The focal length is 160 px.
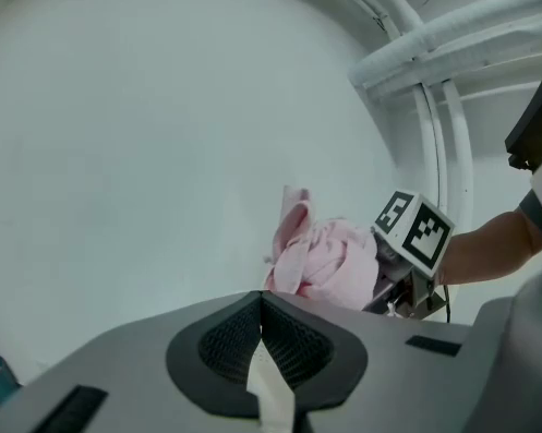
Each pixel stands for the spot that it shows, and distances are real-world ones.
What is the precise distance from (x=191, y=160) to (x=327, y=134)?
2.008 feet

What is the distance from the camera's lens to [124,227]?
0.384m

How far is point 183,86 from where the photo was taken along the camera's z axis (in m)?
0.424

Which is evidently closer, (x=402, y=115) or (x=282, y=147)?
(x=282, y=147)

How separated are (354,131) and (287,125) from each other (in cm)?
45.4

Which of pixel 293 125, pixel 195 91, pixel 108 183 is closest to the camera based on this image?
pixel 108 183

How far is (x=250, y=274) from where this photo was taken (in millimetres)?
579

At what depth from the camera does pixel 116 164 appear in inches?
14.10

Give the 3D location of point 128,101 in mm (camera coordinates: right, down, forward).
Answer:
(-453, -366, 348)

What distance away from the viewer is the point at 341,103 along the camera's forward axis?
2.475 feet

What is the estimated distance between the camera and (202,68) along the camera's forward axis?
443 mm

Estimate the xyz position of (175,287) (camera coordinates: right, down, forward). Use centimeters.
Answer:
(-30.7, 23.3, 46.2)

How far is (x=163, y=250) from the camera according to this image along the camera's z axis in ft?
1.445

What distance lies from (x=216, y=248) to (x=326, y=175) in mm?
554

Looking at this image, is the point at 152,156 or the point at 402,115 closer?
the point at 152,156

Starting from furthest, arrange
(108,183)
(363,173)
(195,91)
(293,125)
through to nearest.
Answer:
(363,173)
(293,125)
(195,91)
(108,183)

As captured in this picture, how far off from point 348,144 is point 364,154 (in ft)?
0.486

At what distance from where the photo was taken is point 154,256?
42.9cm

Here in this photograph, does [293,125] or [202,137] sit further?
[293,125]

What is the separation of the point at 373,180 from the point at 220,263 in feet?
3.045

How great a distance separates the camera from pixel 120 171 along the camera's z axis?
36.7 centimetres

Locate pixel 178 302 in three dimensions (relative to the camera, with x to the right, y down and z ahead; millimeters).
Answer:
(-303, 291, 466)

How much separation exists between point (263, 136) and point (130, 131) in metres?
0.451
